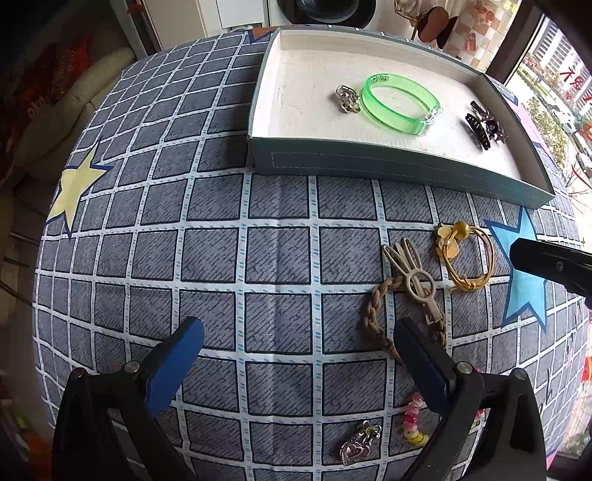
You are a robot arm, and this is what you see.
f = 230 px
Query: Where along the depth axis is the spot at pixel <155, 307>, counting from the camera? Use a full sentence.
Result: The spot at pixel <155, 307> is at a depth of 4.8 in.
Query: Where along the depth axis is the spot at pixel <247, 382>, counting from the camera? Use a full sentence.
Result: The spot at pixel <247, 382> is at a depth of 4.4 in.
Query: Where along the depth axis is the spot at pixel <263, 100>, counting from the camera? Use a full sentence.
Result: The spot at pixel <263, 100> is at a depth of 5.6 in.
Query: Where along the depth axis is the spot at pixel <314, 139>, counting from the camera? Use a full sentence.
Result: The spot at pixel <314, 139> is at a depth of 4.3 in.
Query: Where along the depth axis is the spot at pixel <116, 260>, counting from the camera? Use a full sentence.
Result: The spot at pixel <116, 260> is at a depth of 5.1 in.
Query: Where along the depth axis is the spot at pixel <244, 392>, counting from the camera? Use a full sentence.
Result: The spot at pixel <244, 392> is at a depth of 4.3 in.
